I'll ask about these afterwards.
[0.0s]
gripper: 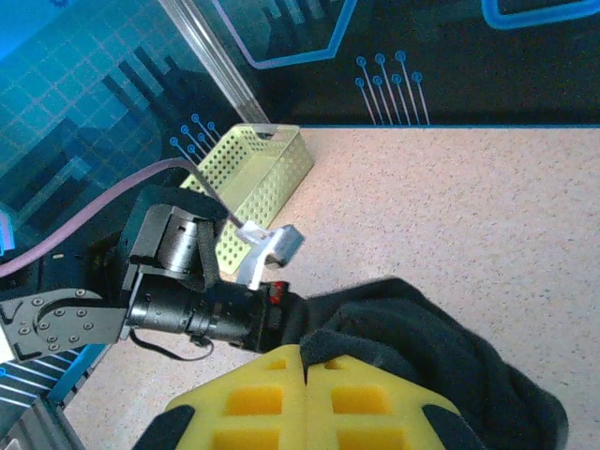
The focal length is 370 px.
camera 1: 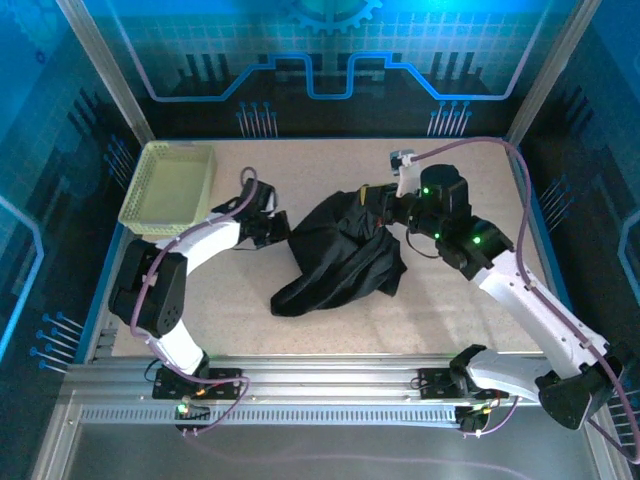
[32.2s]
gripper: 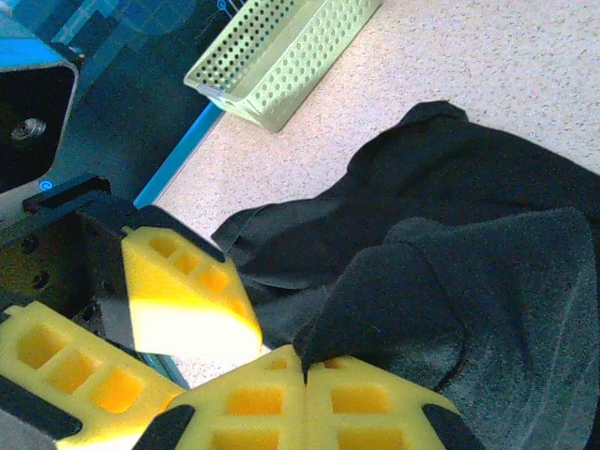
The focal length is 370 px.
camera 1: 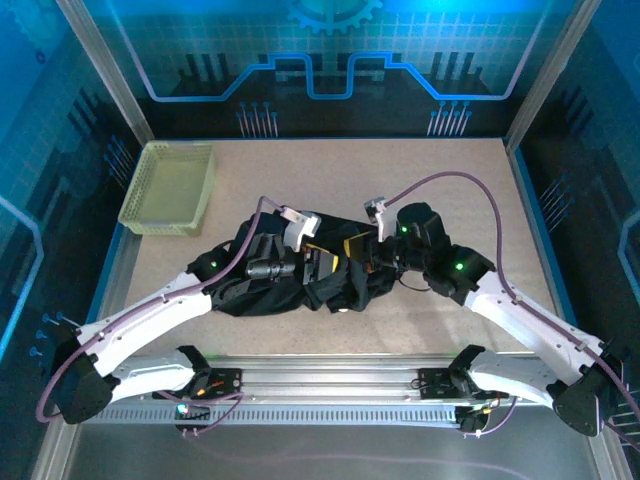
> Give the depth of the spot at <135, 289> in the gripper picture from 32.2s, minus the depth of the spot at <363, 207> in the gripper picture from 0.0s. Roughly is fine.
-446 mm
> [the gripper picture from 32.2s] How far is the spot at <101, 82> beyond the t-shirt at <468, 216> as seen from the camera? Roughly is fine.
approximately 273 mm
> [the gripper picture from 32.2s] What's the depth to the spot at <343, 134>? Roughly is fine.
approximately 481 mm
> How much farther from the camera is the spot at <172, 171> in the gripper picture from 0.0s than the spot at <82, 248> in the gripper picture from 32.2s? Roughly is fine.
642 mm
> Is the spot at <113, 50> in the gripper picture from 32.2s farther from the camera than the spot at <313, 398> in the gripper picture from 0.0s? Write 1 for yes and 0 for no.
1
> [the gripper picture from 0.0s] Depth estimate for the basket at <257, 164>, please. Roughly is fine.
approximately 800 mm
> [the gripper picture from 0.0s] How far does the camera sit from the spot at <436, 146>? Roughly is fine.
approximately 593 mm
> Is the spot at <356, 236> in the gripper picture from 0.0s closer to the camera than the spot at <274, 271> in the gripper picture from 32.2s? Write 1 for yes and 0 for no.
0
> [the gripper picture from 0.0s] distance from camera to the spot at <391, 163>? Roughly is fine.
approximately 618 mm
